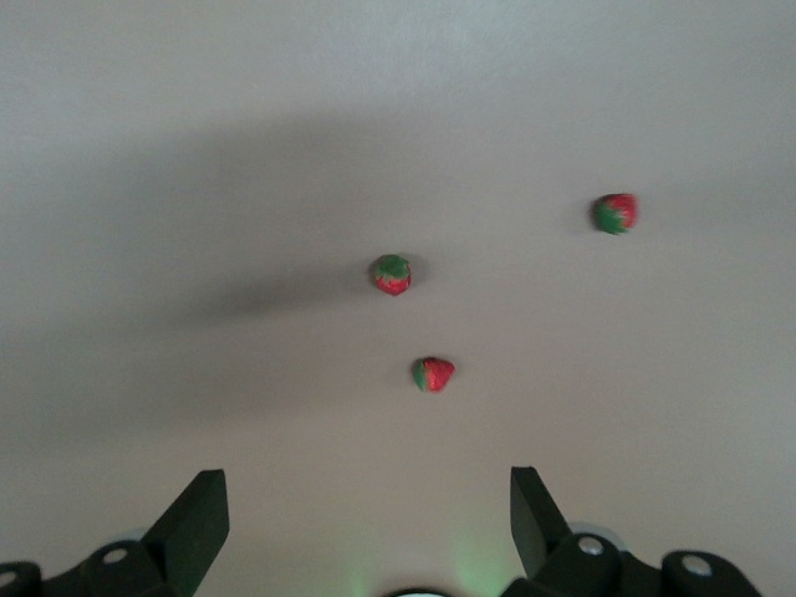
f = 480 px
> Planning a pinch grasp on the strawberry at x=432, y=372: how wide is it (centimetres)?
3.5 centimetres
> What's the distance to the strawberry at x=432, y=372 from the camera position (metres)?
0.446 metres
